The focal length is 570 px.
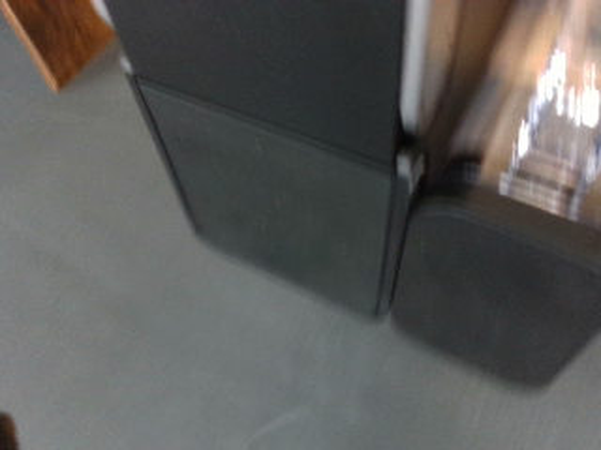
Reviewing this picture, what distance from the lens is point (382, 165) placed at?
196 mm

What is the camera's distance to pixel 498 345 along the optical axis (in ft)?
0.83

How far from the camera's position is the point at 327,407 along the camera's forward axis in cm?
36.9

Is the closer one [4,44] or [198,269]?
[198,269]

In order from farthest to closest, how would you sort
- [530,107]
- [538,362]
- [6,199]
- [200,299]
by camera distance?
[6,199]
[200,299]
[538,362]
[530,107]

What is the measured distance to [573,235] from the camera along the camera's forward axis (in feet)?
0.62

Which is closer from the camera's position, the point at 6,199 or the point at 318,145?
the point at 318,145

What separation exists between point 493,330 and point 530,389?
4.6 cm

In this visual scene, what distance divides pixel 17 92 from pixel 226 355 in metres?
0.36

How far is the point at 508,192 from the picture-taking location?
0.20 m

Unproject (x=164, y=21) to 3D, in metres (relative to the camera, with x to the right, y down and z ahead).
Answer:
(-0.048, -0.067, 0.190)

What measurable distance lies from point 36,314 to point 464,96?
347 millimetres

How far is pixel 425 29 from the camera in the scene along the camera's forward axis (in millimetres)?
146

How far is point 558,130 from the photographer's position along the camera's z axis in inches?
7.55

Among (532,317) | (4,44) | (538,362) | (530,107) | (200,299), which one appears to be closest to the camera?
(530,107)

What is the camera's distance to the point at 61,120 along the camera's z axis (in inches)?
21.11

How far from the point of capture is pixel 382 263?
0.814ft

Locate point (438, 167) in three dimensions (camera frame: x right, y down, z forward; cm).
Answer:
(4.8, -2.1, 21.3)

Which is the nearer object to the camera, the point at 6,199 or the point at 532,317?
the point at 532,317

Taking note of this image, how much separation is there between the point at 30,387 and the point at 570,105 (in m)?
0.37

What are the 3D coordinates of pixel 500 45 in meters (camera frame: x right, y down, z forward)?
(0.080, -0.075, 0.244)

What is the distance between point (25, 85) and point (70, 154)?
0.12 metres

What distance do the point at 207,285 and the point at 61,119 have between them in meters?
0.24
